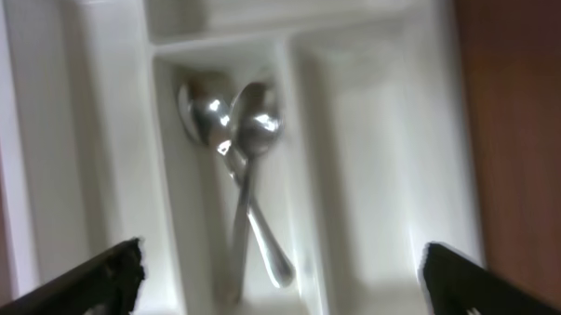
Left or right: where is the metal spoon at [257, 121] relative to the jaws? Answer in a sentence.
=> For the metal spoon at [257, 121], it's left.
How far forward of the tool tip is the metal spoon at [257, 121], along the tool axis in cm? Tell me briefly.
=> Approximately 17.3 centimeters.
